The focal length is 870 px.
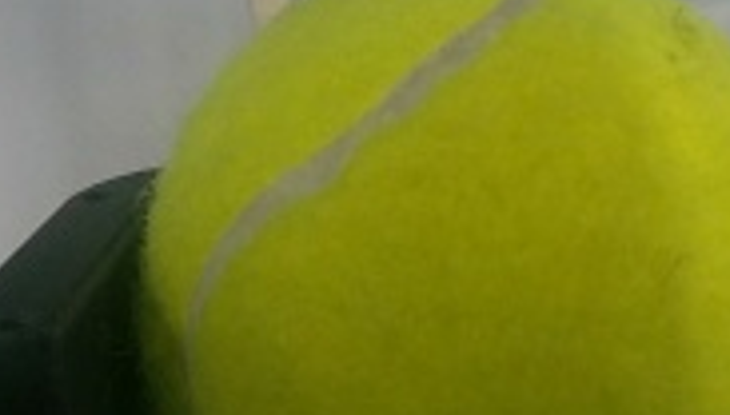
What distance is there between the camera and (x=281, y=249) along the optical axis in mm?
71

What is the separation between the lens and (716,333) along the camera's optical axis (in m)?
0.069

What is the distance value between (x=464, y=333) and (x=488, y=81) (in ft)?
0.069

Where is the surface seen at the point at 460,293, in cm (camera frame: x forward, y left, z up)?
(6.8, -0.8, -0.7)

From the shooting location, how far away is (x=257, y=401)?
0.238 feet

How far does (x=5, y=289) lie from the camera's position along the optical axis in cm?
7.9

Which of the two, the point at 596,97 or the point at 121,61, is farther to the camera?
the point at 121,61

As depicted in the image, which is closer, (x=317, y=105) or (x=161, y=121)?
(x=317, y=105)

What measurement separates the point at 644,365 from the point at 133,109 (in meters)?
0.201

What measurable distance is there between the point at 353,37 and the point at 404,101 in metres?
0.010

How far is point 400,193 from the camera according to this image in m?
0.070

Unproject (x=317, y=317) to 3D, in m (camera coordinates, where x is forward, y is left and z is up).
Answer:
(0.070, 0.004, -0.009)

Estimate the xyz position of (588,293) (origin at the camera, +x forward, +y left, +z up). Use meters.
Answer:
(0.068, -0.018, -0.007)

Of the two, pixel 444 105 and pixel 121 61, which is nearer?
pixel 444 105

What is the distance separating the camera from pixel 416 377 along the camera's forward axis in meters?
0.068

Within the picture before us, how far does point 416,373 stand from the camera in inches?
2.66

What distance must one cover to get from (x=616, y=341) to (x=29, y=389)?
0.156ft

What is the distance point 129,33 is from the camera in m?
0.248

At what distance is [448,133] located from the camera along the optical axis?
0.071m

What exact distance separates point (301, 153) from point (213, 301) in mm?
15
